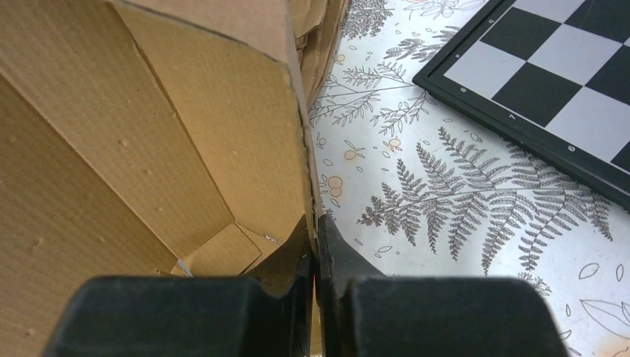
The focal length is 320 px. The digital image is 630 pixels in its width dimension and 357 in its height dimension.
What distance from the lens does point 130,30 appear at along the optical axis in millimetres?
130

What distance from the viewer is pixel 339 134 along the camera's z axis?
9.95 inches

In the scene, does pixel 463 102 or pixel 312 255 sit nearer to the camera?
pixel 312 255

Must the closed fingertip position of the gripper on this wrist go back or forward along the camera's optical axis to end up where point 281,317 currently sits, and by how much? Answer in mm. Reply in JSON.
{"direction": "back", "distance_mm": 102}

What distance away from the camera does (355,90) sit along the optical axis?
0.264 m

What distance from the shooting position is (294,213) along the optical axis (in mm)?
176

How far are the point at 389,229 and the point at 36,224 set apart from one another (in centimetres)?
18.5

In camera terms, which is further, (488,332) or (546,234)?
(546,234)

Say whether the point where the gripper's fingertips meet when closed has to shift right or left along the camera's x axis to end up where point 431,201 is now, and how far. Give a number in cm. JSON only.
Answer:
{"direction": "right", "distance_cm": 7.5}

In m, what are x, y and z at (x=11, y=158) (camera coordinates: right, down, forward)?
(-0.118, -0.009, 0.122)

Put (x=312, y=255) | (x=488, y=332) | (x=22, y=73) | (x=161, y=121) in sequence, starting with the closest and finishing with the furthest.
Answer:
(x=488, y=332) → (x=312, y=255) → (x=22, y=73) → (x=161, y=121)

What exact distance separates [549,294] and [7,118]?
26.1 centimetres

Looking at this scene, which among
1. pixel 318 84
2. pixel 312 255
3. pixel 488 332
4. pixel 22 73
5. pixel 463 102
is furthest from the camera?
pixel 318 84

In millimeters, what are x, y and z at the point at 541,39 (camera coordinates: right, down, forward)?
(147, -94, 208)

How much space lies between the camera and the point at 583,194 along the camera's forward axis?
18.6 centimetres

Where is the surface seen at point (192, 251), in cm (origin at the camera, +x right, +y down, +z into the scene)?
(-8.5, 4.7, 21.6)

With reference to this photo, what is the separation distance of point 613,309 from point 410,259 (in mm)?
102

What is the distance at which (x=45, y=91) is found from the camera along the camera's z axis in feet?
0.403

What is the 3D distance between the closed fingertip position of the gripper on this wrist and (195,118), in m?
0.077

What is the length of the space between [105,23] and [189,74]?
0.036 m

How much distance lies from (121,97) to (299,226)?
97 millimetres

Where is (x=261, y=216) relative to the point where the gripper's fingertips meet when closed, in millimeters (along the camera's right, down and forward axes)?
(-34, 3, 50)

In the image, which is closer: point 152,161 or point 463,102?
point 152,161

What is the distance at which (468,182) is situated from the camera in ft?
0.684

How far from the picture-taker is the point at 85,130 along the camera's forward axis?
0.452 ft

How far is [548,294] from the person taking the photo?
0.173 metres
